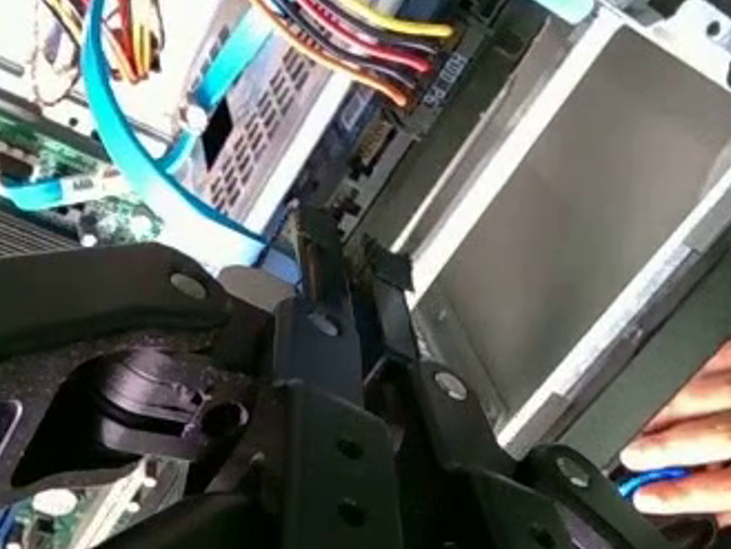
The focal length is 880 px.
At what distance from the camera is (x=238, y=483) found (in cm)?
9.5

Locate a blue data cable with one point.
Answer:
[98,67]

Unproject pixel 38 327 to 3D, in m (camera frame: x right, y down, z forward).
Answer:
(-0.034, 0.005, 0.087)

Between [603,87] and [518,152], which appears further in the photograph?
[603,87]

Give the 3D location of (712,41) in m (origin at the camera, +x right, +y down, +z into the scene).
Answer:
(0.069, -0.047, 0.187)

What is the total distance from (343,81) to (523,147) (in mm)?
41

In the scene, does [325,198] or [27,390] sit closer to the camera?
[27,390]

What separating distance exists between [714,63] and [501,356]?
0.355 ft

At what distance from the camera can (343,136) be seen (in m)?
0.191

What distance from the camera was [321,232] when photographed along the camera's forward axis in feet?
0.502

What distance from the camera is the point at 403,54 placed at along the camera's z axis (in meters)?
0.174

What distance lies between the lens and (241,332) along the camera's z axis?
0.117 meters

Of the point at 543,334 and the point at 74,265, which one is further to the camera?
the point at 543,334

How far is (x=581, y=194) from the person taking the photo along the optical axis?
26.6 cm

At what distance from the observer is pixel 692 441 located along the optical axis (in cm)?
44.2

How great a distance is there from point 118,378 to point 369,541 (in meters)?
0.040

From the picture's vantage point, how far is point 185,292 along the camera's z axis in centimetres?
10.9

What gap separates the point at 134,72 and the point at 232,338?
15.8 cm

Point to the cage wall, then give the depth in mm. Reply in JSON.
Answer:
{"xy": [572, 225], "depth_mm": 264}
